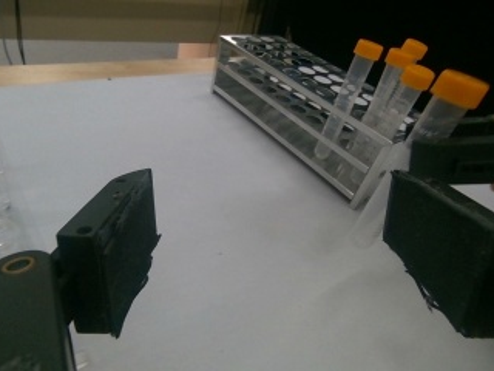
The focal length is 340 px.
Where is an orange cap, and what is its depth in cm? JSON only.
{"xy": [457, 88], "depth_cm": 15.0}
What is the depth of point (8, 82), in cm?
39.0
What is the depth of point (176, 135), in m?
0.342
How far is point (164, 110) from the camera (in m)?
0.376
